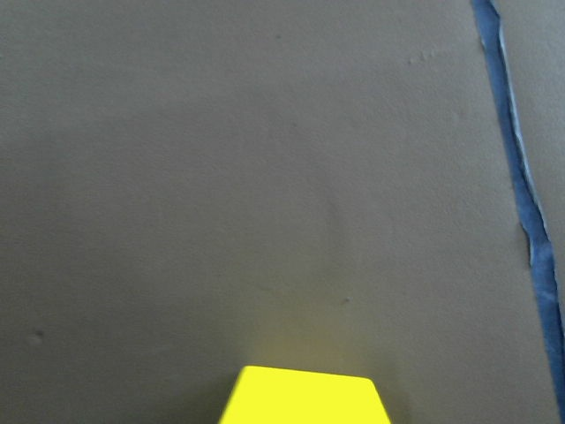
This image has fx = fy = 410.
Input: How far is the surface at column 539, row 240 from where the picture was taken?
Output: ~0.157 meters
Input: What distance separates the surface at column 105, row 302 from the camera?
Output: ~0.163 meters
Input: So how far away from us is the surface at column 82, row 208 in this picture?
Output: ~0.164 meters
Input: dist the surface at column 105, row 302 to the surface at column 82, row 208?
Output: ~0.039 meters
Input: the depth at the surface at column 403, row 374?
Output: ~0.157 meters
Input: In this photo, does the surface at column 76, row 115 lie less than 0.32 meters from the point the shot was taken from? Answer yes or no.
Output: yes
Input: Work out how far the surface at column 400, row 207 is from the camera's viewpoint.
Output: ~0.159 meters
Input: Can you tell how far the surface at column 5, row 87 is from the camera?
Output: ~0.167 meters
